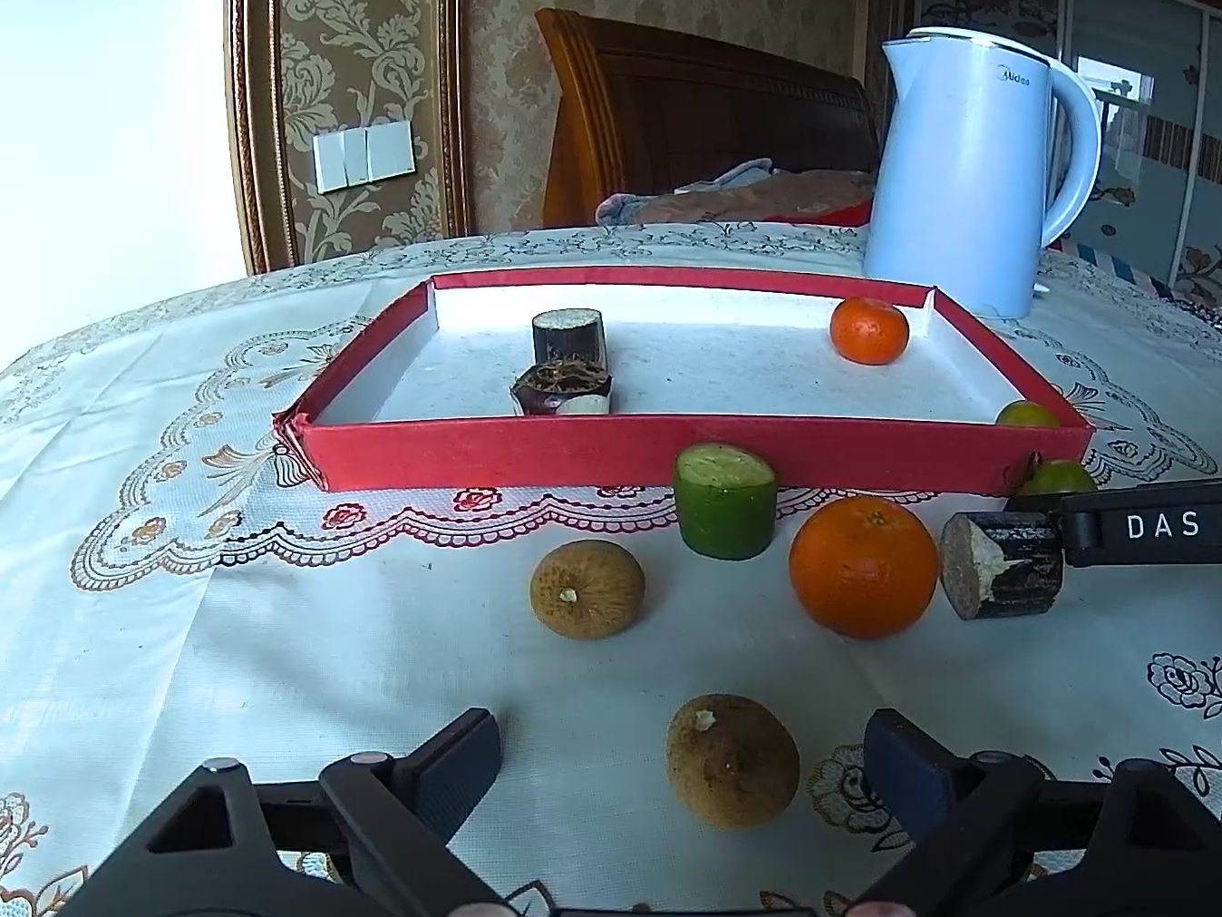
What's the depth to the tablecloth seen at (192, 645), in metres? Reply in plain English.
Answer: Seen from the camera, the tablecloth seen at (192, 645) lies at a depth of 0.175 m.
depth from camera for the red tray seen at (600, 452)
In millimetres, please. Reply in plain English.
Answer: The red tray seen at (600, 452) has a depth from the camera of 236 mm.
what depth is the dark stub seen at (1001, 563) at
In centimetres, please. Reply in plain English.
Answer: Seen from the camera, the dark stub seen at (1001, 563) lies at a depth of 18.3 cm.
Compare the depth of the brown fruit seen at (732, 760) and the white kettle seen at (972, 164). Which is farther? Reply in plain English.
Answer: Comparing how far the brown fruit seen at (732, 760) and the white kettle seen at (972, 164) are from the camera, the farther is the white kettle.
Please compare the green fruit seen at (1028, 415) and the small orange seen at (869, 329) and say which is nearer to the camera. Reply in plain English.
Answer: For the green fruit seen at (1028, 415) versus the small orange seen at (869, 329), closer to the camera is the green fruit.
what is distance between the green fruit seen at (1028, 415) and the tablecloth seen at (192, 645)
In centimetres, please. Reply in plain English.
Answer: Taking depth into account, the green fruit seen at (1028, 415) and the tablecloth seen at (192, 645) are 32.7 cm apart.
